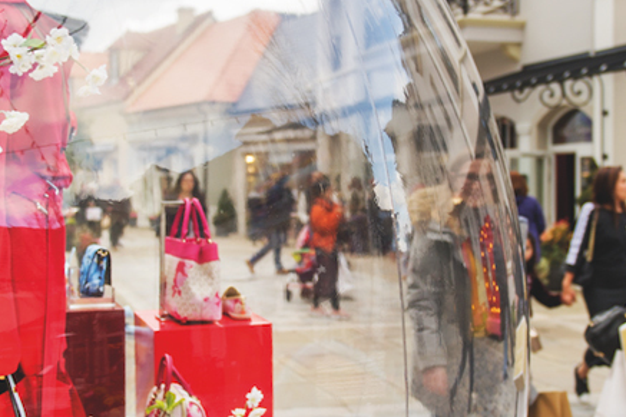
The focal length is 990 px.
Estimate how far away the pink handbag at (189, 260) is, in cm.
206.4
